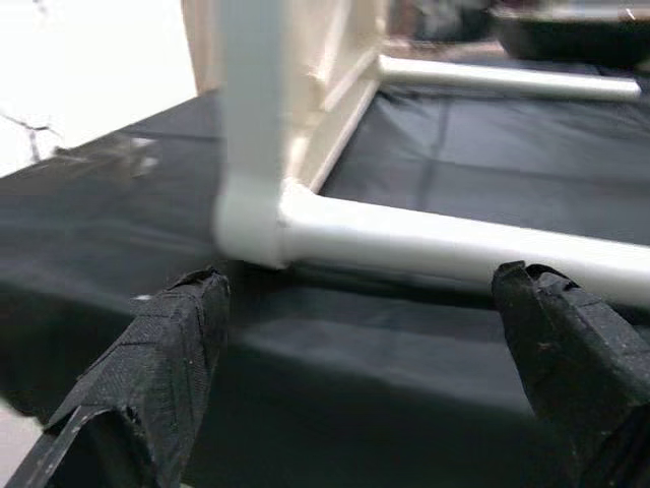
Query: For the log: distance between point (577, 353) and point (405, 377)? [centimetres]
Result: 11.4
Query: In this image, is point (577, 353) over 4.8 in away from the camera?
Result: No.
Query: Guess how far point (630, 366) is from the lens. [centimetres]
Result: 6.4
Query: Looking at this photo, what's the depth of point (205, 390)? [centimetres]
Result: 8.5
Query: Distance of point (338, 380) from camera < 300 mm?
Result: Yes.
